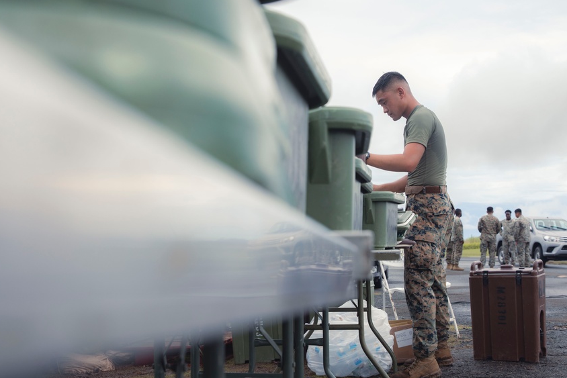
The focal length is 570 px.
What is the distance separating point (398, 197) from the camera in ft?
10.4

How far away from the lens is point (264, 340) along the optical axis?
120 inches

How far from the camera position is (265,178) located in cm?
47

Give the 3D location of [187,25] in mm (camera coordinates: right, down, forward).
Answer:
(-68, -116, 406)

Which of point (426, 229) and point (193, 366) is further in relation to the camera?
point (426, 229)

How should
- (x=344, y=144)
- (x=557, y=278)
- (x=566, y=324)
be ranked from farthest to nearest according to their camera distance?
(x=557, y=278), (x=566, y=324), (x=344, y=144)

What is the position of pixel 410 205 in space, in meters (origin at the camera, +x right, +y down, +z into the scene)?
(0.87, 0.11, 3.90)

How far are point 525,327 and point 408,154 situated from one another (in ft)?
6.53

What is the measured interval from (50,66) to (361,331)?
3.16 metres

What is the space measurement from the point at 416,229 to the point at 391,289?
218 centimetres

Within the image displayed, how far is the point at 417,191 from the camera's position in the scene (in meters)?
3.80

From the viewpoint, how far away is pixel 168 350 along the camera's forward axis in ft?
3.02

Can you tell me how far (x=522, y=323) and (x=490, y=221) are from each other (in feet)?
45.3

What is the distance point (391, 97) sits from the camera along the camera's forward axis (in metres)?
3.77

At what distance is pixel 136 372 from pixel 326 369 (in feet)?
5.60

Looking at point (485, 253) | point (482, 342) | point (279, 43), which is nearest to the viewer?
point (279, 43)

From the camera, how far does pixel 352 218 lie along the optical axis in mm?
1668

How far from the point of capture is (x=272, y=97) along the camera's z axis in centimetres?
56

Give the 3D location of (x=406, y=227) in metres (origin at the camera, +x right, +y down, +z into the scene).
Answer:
(0.95, 0.30, 4.40)

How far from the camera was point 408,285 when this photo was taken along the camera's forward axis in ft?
12.5

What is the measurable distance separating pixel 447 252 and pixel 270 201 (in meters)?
16.5

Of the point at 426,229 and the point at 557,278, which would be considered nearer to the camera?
the point at 426,229
